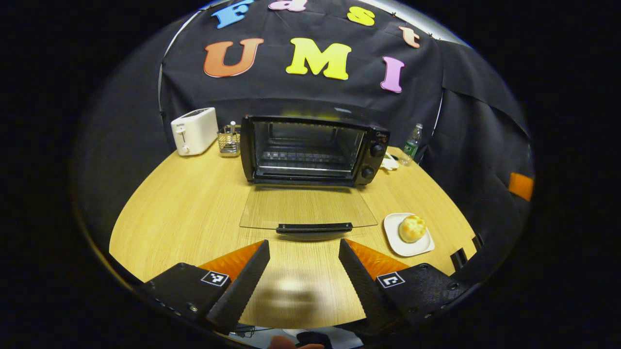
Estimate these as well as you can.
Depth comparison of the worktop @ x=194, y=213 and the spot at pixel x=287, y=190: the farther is the spot at pixel x=287, y=190.
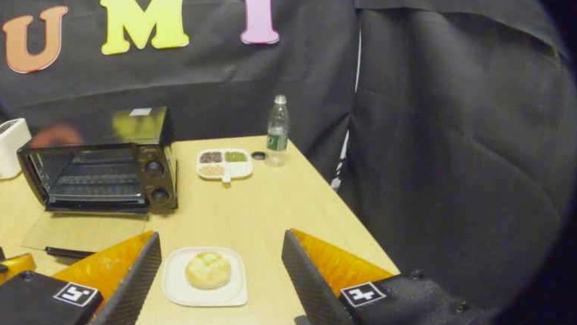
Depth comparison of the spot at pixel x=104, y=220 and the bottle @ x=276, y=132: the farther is the bottle @ x=276, y=132.
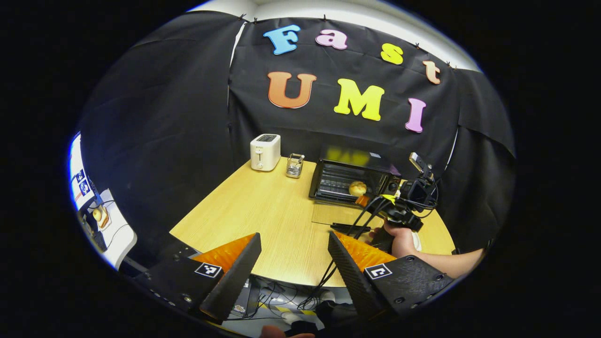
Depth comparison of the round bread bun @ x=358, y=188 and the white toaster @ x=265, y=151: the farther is the white toaster.
